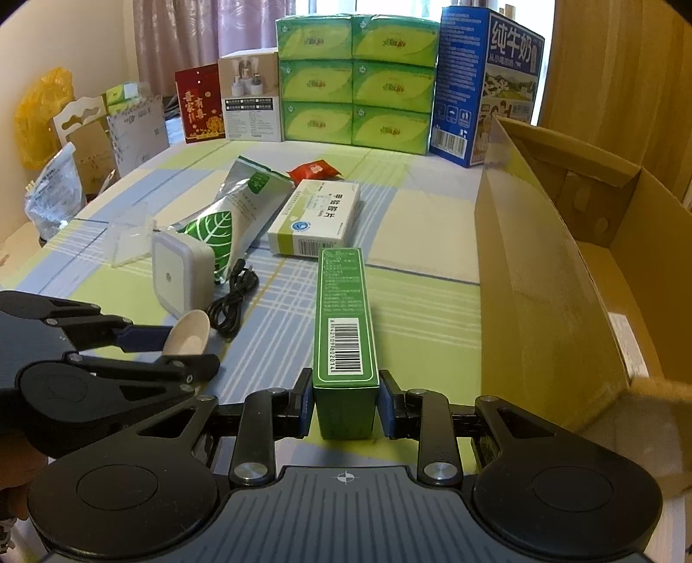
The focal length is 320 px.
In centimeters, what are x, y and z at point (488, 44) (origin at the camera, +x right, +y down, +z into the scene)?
(21.4, -37.9, 33.3)

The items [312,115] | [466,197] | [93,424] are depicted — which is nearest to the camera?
[93,424]

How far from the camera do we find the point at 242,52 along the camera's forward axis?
0.47m

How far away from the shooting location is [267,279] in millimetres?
285

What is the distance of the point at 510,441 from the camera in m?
0.06

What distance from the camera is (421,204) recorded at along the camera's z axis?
0.39 m

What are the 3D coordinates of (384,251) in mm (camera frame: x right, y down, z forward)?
(39, -48, 315)

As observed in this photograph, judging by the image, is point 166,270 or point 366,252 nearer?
point 166,270

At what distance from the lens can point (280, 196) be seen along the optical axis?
1.163 feet

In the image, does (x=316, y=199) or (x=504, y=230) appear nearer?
(x=504, y=230)

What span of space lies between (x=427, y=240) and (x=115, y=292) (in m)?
0.33

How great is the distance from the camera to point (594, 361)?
7.4cm

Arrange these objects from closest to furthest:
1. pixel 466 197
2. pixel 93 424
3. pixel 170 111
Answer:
pixel 93 424 < pixel 466 197 < pixel 170 111

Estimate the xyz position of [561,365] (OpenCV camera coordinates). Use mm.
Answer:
(77, 23, 95)

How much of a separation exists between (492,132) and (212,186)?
1.240 ft

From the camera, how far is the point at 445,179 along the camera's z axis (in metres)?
0.45

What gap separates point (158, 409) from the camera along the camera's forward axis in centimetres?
11.1

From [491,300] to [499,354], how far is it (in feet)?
0.20

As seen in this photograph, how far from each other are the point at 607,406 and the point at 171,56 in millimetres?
2086

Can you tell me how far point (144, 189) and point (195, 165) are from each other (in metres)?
0.10

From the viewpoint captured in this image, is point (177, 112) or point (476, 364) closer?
point (476, 364)

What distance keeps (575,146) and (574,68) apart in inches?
14.70

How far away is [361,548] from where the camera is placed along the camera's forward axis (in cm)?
3.9
